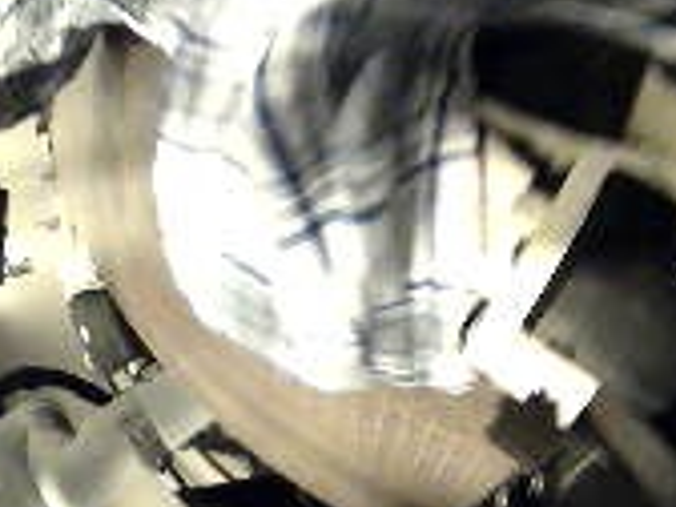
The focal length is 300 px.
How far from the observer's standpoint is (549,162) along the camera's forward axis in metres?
0.05

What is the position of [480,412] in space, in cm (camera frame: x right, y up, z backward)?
(4.2, -5.1, -8.2)

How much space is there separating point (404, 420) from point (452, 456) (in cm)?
2.4

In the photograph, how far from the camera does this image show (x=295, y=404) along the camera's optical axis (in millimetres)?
148

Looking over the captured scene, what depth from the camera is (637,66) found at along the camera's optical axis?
3.4 cm

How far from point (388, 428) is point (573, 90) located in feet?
0.42

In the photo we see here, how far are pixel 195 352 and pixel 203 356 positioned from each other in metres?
0.01

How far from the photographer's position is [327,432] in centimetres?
14.0

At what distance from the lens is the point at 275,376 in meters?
0.15

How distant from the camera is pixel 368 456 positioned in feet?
0.42

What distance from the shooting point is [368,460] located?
0.425 feet

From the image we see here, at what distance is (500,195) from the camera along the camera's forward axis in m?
0.05

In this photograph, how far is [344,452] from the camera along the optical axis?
13.9 cm

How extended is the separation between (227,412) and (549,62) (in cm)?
27.3

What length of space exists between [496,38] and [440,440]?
0.414 ft

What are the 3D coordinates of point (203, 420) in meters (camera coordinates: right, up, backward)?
(-0.201, -0.226, -0.395)

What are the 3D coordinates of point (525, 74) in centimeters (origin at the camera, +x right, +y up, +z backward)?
(3.7, 3.9, -5.0)
